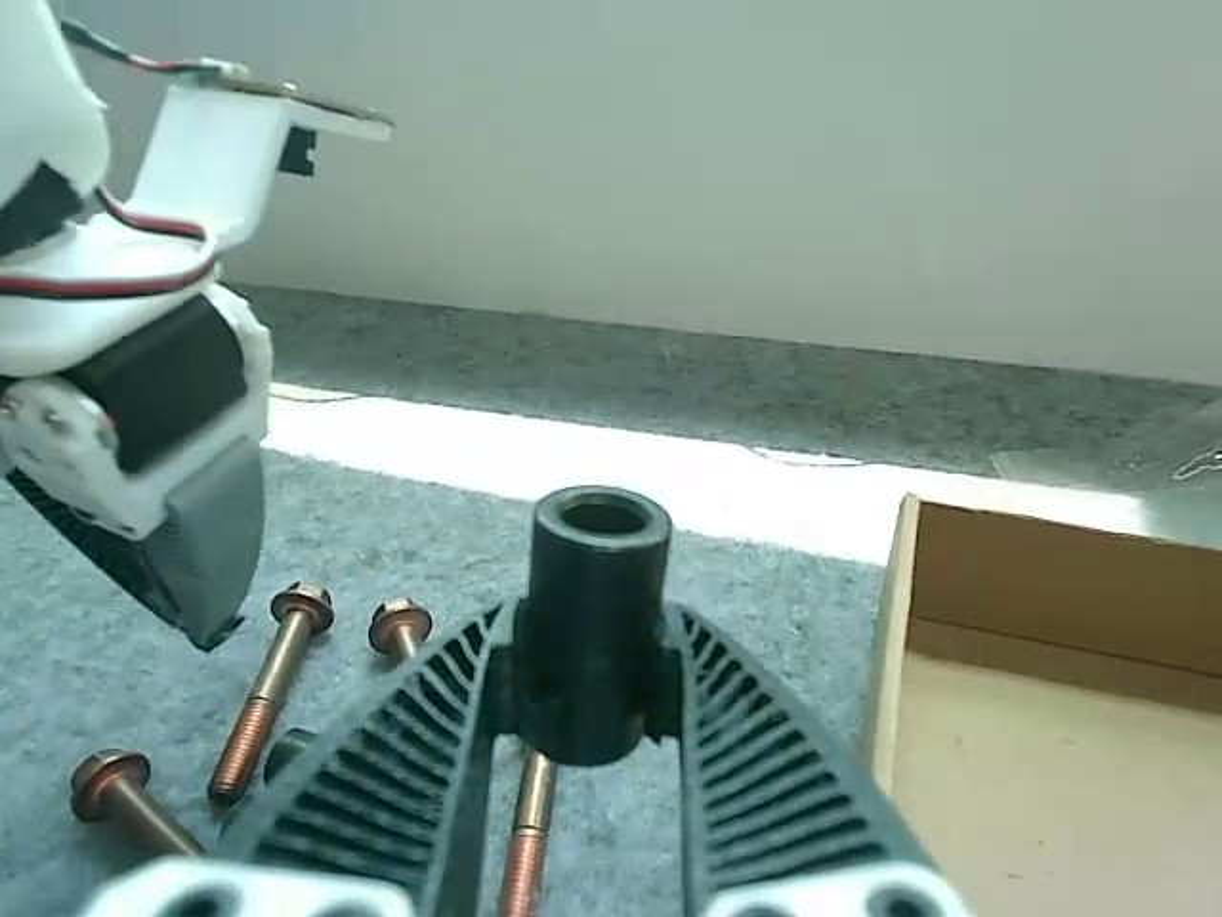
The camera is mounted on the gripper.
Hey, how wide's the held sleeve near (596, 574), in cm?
1.9 centimeters
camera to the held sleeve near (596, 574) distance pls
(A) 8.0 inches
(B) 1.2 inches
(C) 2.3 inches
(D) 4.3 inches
(D)
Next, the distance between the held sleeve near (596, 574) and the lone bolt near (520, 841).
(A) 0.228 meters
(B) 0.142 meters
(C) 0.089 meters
(B)
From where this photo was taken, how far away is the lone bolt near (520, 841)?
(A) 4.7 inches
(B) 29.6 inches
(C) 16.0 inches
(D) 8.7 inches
(D)
